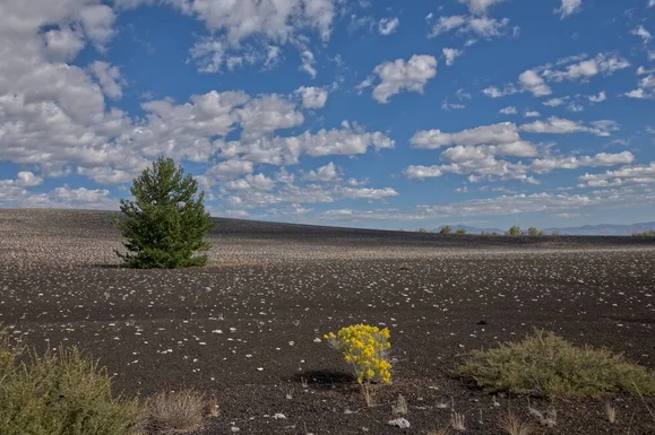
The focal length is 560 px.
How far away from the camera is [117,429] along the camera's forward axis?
4.74m

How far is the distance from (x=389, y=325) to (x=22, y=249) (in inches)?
1240

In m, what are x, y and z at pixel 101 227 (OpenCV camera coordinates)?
(-26.71, 1.21, 65.48)

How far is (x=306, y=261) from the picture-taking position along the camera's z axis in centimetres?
2899

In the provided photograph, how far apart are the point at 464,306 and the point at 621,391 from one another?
7.03m

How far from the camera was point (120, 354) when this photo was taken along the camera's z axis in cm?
927

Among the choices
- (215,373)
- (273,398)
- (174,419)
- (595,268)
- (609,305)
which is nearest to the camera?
(174,419)

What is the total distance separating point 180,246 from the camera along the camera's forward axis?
23.9 meters

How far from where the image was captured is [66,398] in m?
4.81

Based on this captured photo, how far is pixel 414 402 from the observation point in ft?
22.0

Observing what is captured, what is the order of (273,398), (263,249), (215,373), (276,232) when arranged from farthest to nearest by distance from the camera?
(276,232), (263,249), (215,373), (273,398)

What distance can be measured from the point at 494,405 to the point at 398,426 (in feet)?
4.73

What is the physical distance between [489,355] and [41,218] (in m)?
75.1

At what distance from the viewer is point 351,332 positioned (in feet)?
24.1

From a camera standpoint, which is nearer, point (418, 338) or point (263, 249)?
point (418, 338)

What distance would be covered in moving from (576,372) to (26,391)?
607 centimetres

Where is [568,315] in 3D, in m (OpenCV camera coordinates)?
(5.49, 2.24, 12.66)

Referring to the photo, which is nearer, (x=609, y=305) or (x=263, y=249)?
(x=609, y=305)

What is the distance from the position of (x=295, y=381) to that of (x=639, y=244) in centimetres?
5520

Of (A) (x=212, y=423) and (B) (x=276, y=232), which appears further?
(B) (x=276, y=232)

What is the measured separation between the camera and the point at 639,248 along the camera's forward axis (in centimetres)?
4648

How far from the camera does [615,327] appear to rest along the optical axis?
37.0 ft

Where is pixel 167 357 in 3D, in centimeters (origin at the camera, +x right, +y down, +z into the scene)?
(-261, 230, 908)
